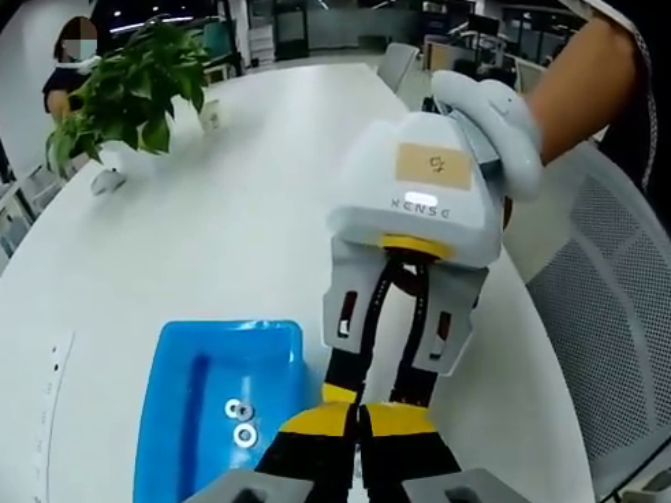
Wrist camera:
Query: Compute the depth of the spot at (455, 414) in camera coordinates.
Result: 18.7 centimetres
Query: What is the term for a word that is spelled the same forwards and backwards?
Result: A palindrome
Query: Does the spot at (444, 444) lie beyond 5 centimetres of the camera? (Y/N)
Result: Y
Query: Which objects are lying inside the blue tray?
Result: Small silver rings resembling washers
Query: Guess how far the pale yellow sticker near (432, 164) is from the lens.
Result: 9.0 centimetres
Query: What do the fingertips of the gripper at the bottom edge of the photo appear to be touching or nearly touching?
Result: The fingertips of another gripper
Query: What's the range from the camera to the spot at (339, 53)?
Result: 515.2 centimetres
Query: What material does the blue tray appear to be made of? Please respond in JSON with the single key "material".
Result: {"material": "plastic"}
